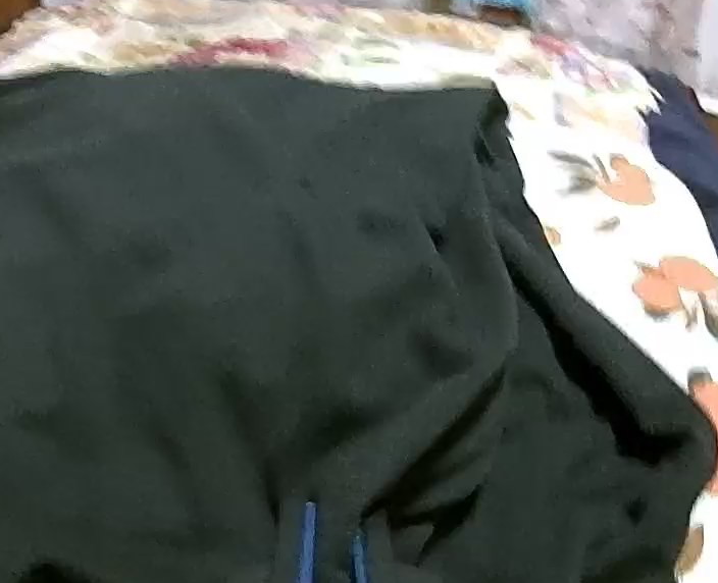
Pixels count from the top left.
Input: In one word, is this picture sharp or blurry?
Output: Blurry
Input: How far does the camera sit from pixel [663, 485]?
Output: 0.150 meters.
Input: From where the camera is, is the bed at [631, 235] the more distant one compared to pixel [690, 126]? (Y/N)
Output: N.
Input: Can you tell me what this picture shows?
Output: A dark, wrinkled piece of fabric is spread over a light floral-patterned cloth, with two blue-edged gripper tips at the bottom and a bit of navy cloth at the right.
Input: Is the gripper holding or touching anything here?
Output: The blue-edged tips at the bottom are right at the dark cloth, but it isn't clear whether they are gripping it.
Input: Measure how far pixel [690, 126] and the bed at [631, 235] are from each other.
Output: 0.974 meters.
